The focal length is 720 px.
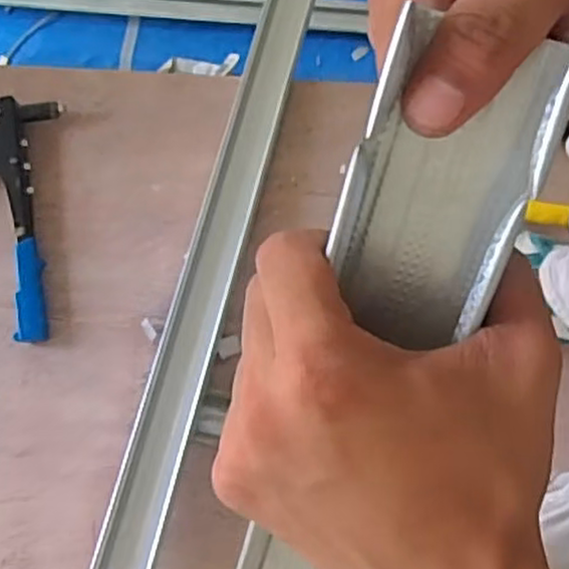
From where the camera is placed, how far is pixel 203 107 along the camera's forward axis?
2.451 feet

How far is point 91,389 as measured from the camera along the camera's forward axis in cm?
67.1

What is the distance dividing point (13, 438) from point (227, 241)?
0.270 m

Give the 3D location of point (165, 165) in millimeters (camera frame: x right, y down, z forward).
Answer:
(-122, -121, 727)

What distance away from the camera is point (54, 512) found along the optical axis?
0.639 metres

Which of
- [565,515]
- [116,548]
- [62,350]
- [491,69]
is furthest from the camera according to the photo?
[62,350]

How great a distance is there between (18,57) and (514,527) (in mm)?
1531

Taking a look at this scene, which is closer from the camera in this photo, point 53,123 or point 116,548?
point 116,548

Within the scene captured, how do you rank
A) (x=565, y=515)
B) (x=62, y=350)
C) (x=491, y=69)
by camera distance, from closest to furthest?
(x=491, y=69) < (x=565, y=515) < (x=62, y=350)

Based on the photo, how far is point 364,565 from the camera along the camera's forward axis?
0.208 meters

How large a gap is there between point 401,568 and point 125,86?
652 millimetres

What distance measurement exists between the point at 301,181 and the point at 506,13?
0.549 meters

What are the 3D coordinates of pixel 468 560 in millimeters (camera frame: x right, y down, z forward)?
(51, 77, 199)

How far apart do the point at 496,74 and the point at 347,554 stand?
0.141 meters

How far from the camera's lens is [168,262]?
0.709 metres

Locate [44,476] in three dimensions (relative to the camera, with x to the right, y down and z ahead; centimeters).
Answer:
(-21.8, 17.4, 64.9)

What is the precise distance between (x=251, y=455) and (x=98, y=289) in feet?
1.711

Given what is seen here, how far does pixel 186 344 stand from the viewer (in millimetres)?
672

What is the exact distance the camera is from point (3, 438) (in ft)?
2.163

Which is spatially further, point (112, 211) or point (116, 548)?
point (112, 211)

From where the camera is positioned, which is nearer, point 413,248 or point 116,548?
point 413,248

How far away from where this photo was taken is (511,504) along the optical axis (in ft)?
0.656

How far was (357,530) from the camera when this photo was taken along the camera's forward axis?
0.204 m
